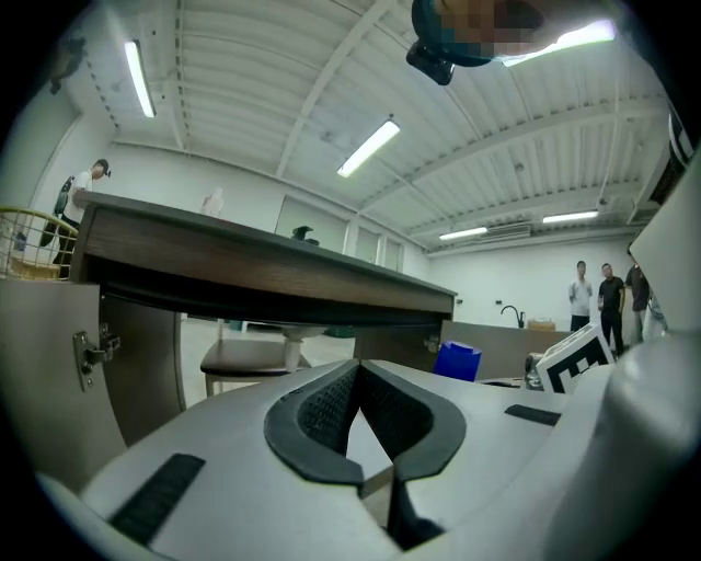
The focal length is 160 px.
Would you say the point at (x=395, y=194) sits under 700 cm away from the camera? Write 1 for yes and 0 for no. 1
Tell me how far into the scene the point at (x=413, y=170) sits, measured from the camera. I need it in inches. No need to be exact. In camera coordinates, the point at (x=413, y=170) has a depth of 92 in.
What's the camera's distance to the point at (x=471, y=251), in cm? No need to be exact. The distance from the camera to the point at (x=471, y=251) is 405 cm.
